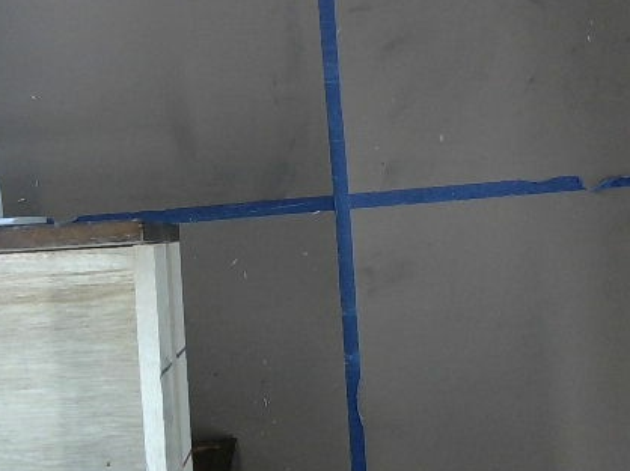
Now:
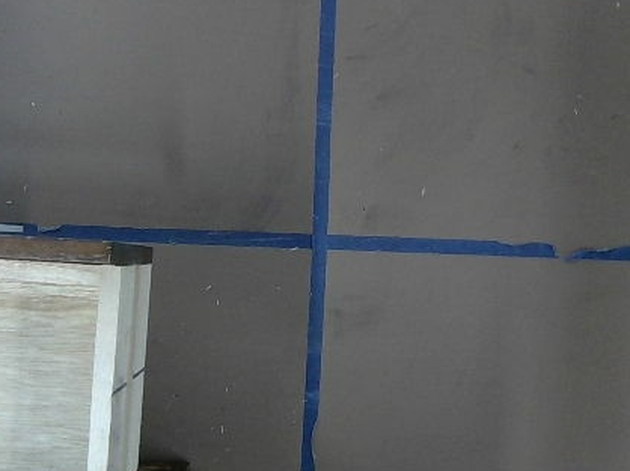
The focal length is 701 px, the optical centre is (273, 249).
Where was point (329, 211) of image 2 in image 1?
[348, 170]
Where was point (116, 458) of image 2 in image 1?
[172, 439]
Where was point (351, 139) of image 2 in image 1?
[362, 93]
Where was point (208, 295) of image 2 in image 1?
[235, 270]
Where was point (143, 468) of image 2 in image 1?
[196, 449]
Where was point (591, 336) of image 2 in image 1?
[627, 264]
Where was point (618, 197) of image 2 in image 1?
out of view
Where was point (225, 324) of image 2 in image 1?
[255, 296]
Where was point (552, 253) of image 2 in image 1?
[579, 185]
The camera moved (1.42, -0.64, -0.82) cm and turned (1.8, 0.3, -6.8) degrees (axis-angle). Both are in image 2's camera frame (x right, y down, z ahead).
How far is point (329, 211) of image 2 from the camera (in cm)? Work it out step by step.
Same point in image 1: (348, 170)
Lens distortion: small
Corrected for the turn = (348, 170) rotated by (-1.8, -0.3, 6.8) degrees = (352, 201)
Shift in x = 352 − 329 = 23 px
Pixels from centre = 352 − 273 = 79 px
Depth = (focal length × move right − pixels from centre × move ahead) ÷ shift = (701 × 1.42 − 79 × (-0.82)) ÷ 23 = (995.42 − (-64.78)) ÷ 23 = 1060.2 ÷ 23 = 46.1 cm
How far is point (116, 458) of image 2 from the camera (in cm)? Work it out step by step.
Same point in image 1: (172, 439)
Lens distortion: small
Corrected for the turn = (172, 439) rotated by (-1.8, -0.3, 6.8) degrees = (144, 449)
Shift in x = 144 − 116 = 28 px
Pixels from centre = 144 − 273 = -129 px
Depth = (focal length × move right − pixels from centre × move ahead) ÷ shift = (701 × 1.42 − (-129) × (-0.82)) ÷ 28 = (995.42 − 105.78) ÷ 28 = 889.64 ÷ 28 = 31.8 cm
